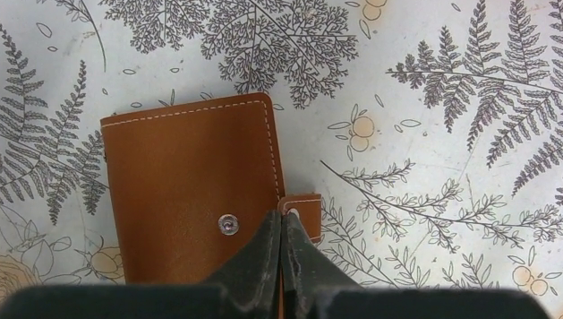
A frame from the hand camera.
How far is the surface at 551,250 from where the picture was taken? roughly 18.2 cm
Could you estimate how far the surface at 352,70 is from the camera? roughly 18.0 cm
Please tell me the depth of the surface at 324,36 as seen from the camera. roughly 18.0 cm
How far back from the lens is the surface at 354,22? roughly 17.9 cm
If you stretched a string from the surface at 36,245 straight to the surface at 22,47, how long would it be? roughly 9.4 cm
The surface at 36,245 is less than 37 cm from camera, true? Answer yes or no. yes
